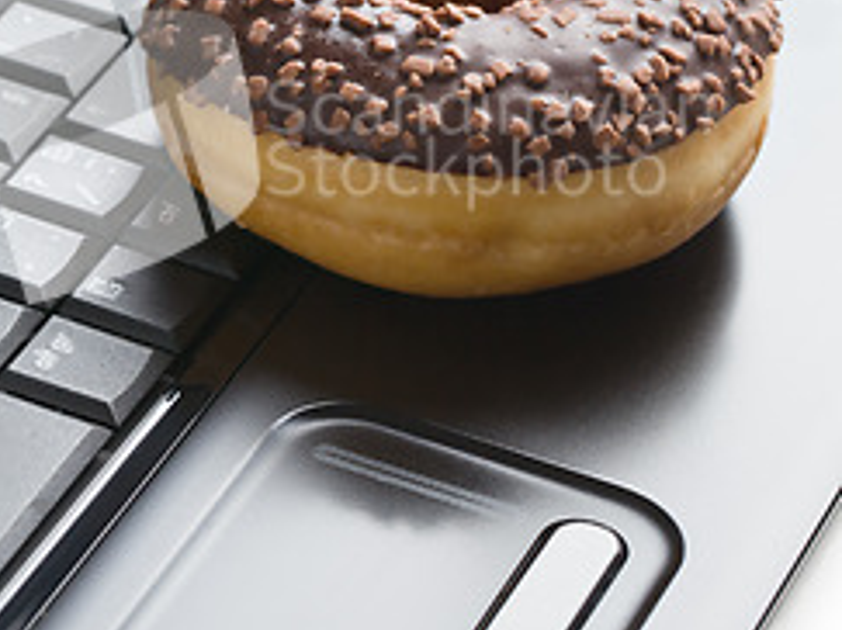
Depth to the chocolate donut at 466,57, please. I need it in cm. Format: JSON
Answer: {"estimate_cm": 52.2}
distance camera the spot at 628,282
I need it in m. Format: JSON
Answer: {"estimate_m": 0.537}
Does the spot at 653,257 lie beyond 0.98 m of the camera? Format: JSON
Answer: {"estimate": false}
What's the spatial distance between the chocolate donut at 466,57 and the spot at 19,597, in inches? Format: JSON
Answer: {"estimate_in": 3.8}
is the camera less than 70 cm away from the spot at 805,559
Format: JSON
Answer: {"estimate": true}
